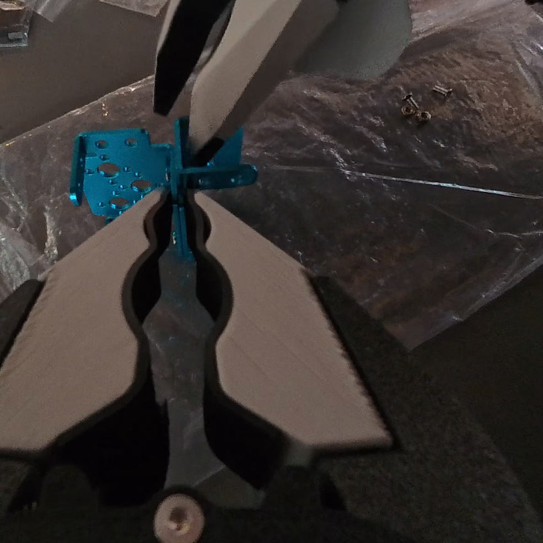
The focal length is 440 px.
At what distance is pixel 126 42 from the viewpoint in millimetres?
225

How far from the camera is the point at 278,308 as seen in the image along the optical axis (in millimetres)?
90

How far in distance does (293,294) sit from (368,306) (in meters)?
0.10

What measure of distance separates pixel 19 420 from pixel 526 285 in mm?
189

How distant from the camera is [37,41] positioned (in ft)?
0.72

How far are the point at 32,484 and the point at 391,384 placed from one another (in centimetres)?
5.6

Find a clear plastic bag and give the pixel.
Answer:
[458, 220]

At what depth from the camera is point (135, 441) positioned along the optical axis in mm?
73

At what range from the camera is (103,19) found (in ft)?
0.76

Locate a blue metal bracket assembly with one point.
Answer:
(120, 175)

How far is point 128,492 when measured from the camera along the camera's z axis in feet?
0.50

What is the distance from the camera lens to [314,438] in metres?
0.07

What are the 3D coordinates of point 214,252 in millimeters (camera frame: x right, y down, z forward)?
(-14, -5, 102)

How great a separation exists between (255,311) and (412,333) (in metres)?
0.11

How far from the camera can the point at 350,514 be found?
0.06m

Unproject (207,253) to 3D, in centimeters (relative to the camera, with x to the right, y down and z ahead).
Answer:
(-1.6, -0.5, 10.3)
